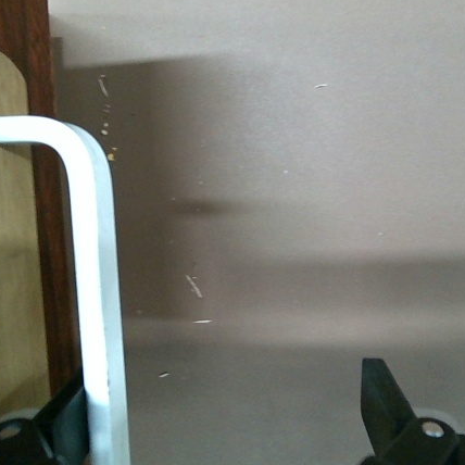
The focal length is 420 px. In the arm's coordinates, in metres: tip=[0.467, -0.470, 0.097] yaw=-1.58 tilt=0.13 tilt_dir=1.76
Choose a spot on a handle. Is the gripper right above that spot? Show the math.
Handle: at (100, 302)
Where the gripper would land: (269, 288)
Error right in the picture ≈ -0.028 m
Error up in the picture ≈ 0.042 m (measured in the arm's xy plane; from this camera angle, the point appears below the landing spot)
Picture right, in the arm's axes = (cos(yaw), sin(yaw)) = (cos(-1.58), sin(-1.58)) = (-0.009, -1.000)
Picture up, in the arm's axes = (-sin(yaw), cos(yaw)) = (1.000, -0.009)
Move = error right * picture right + error up * picture up = -0.028 * (-0.009, -1.000) + 0.042 * (1.000, -0.009) = (0.042, 0.028) m
Goal = tip + move = (0.467, -0.470) + (0.042, 0.028) = (0.509, -0.442) m
Length of the move = sqrt(0.042^2 + 0.028^2) = 0.050 m
Lined up (within 0.02 m)? 0.050 >= 0.02, so no
